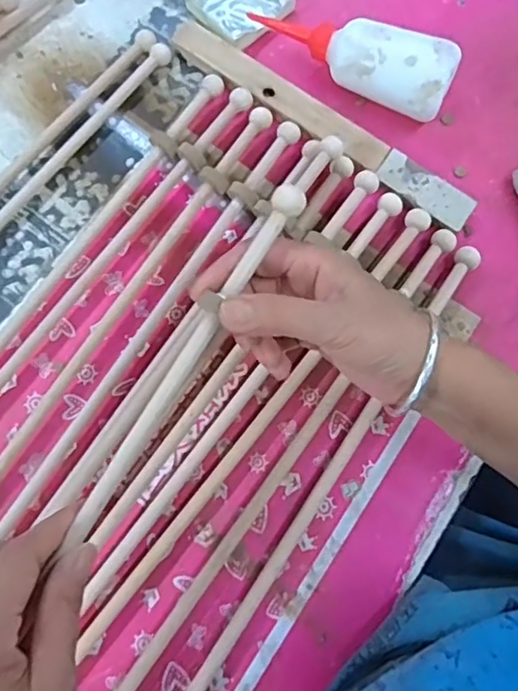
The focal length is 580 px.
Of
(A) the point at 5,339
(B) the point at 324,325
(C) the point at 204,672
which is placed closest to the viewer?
(B) the point at 324,325

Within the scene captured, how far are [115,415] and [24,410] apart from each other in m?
0.070

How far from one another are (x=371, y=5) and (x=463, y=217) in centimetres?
22.3

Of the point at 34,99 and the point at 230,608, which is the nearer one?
the point at 230,608

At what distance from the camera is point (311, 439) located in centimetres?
43.7

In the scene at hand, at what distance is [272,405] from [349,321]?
0.147 metres

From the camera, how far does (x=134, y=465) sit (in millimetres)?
435

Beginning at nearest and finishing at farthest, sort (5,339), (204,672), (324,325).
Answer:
(324,325) < (204,672) < (5,339)

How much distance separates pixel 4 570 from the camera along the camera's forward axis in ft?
0.943

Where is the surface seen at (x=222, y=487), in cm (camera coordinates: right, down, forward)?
(-2.6, 10.1, 43.3)

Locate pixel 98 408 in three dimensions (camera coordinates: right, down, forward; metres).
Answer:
(-0.119, 0.046, 0.443)

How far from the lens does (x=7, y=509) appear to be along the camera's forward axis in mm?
432

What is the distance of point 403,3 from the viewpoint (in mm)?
491

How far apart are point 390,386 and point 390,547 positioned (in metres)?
0.149

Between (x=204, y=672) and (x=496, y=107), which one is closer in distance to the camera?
(x=204, y=672)

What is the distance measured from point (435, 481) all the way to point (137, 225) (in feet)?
0.990

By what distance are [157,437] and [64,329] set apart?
0.366ft

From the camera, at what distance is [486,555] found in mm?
442

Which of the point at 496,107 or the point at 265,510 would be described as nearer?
the point at 265,510

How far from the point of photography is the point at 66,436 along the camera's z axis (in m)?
0.440

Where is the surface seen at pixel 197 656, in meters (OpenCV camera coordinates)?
(-0.041, 0.207, 0.417)

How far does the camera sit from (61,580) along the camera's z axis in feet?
1.006

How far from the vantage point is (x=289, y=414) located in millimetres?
440
